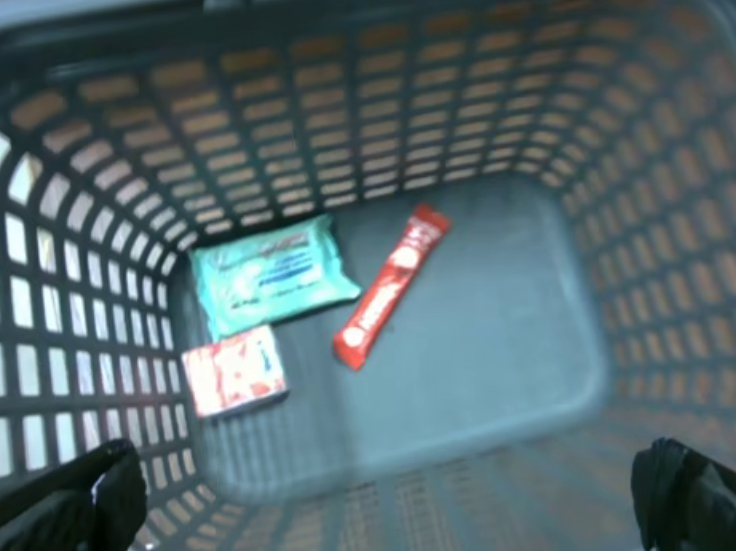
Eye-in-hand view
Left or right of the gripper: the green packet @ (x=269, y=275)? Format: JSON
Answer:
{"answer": "left"}
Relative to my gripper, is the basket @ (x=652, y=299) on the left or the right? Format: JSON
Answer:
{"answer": "right"}
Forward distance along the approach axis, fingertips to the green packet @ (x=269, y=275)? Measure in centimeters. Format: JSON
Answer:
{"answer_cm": 32.3}
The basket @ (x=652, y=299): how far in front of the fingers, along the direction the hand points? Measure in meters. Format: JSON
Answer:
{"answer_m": 0.268}
